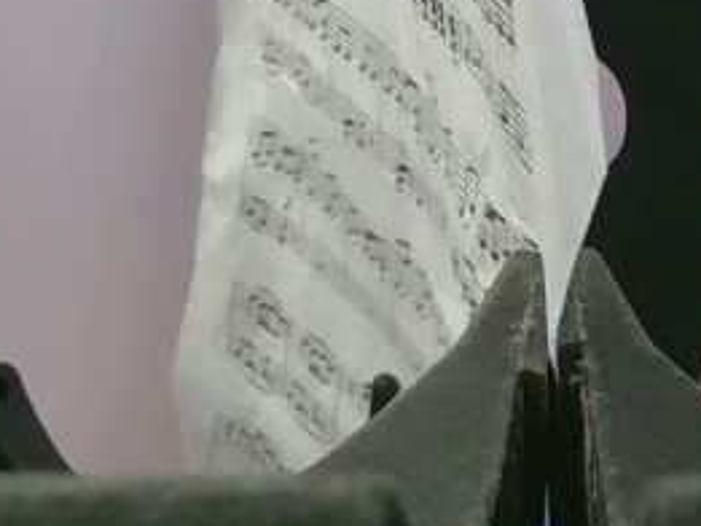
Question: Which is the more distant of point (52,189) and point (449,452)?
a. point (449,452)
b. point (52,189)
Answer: b

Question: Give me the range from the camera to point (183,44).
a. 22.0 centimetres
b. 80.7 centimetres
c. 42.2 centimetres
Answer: b

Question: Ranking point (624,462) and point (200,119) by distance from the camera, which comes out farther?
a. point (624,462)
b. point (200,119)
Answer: b

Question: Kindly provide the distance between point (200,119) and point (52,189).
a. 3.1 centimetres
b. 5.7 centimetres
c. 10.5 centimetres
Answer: c

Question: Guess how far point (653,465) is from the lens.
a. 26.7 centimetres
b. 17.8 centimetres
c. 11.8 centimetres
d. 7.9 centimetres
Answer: d

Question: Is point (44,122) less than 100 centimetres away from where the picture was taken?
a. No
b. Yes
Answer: b

